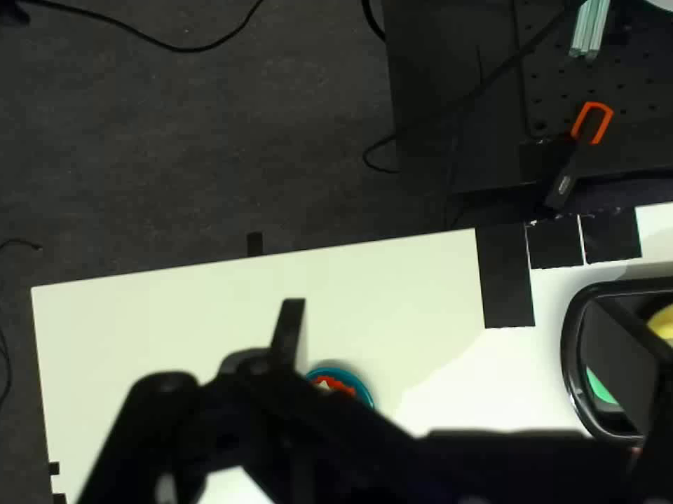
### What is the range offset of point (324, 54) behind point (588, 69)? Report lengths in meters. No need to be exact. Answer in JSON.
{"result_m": 1.0}

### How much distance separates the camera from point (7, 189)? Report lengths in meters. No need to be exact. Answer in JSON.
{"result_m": 1.9}

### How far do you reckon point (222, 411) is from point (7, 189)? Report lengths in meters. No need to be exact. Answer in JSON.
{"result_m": 2.1}

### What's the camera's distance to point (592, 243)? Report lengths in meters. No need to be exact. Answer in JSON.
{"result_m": 0.5}

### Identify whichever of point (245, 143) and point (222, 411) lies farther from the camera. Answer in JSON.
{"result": "point (245, 143)"}

